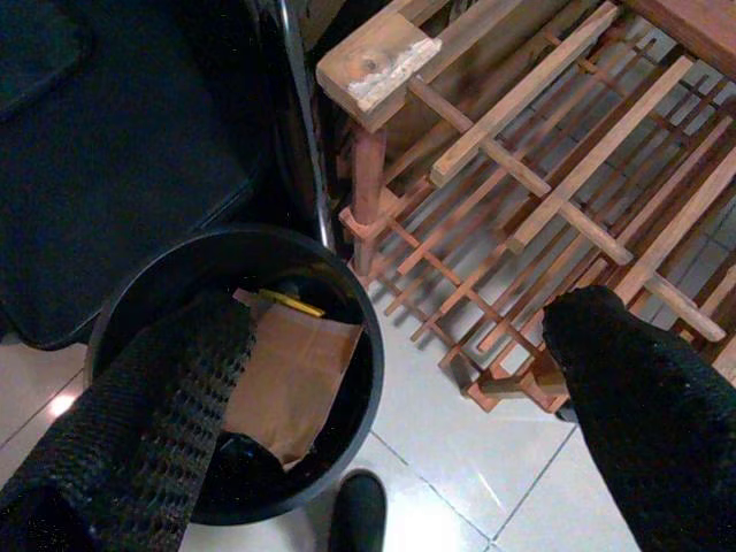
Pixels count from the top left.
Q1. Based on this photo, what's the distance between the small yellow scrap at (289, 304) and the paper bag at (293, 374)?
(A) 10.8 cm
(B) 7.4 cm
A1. (B) 7.4 cm

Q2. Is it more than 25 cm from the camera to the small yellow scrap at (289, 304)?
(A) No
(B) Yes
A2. (B) Yes

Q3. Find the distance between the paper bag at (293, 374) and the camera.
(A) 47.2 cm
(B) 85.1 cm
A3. (A) 47.2 cm

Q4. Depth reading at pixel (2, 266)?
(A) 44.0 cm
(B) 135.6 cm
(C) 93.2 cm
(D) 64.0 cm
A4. (A) 44.0 cm

